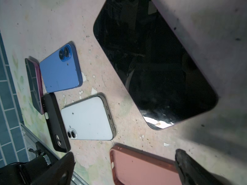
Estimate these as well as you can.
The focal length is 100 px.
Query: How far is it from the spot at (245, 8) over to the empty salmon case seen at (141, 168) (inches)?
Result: Around 7.1 inches.
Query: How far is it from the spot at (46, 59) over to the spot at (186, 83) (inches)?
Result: Around 10.6 inches.
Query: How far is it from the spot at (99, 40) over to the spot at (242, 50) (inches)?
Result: Around 5.4 inches.
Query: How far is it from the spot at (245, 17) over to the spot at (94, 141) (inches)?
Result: Around 9.4 inches.
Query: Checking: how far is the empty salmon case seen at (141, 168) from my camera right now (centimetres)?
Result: 14.5 centimetres from the camera.
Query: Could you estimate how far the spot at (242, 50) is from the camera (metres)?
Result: The spot at (242, 50) sits about 0.077 metres away.
